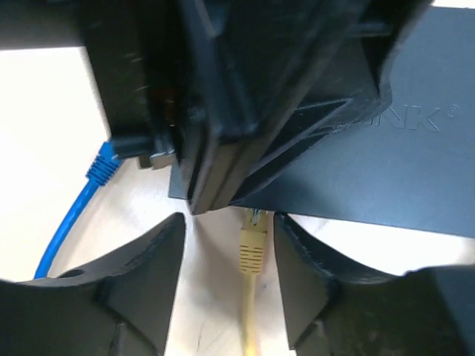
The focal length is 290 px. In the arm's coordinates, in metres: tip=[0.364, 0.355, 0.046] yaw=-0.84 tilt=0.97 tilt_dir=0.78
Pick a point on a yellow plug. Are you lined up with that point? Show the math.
Yellow plug: pixel (252, 248)
Where the gripper would land, going straight down: (231, 217)
Error right in the image ≈ 0.012 m
Error up in the image ≈ -0.017 m
Image right, in the arm's axes = (cos(yaw), sin(yaw)) = (cos(-0.84), sin(-0.84)) = (0.667, -0.745)
Image up, in the arm's axes = (-sin(yaw), cos(yaw)) = (0.745, 0.667)
Move = error right * image right + error up * image up = 0.012 * (0.667, -0.745) + (-0.017) * (0.745, 0.667) = (-0.005, -0.020) m
New position = tip + move = (0.364, 0.355) + (-0.005, -0.020) = (0.359, 0.335) m
Length of the move = sqrt((-0.005)^2 + (-0.020)^2) = 0.021 m
Lined up (within 0.02 m)? 0.021 >= 0.02, so no
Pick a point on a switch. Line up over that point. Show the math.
Switch: pixel (386, 170)
Where the gripper would land, going straight down: (231, 217)
Error right in the image ≈ 0.073 m
Error up in the image ≈ 0.020 m
Image right, in the arm's axes = (cos(yaw), sin(yaw)) = (cos(-0.84), sin(-0.84)) = (0.667, -0.745)
Image up, in the arm's axes = (-sin(yaw), cos(yaw)) = (0.745, 0.667)
Move = error right * image right + error up * image up = 0.073 * (0.667, -0.745) + 0.020 * (0.745, 0.667) = (0.064, -0.041) m
New position = tip + move = (0.364, 0.355) + (0.064, -0.041) = (0.428, 0.314) m
Length of the move = sqrt(0.064^2 + (-0.041)^2) = 0.076 m
Already lined up (within 0.02 m)? 0.076 >= 0.02, so no
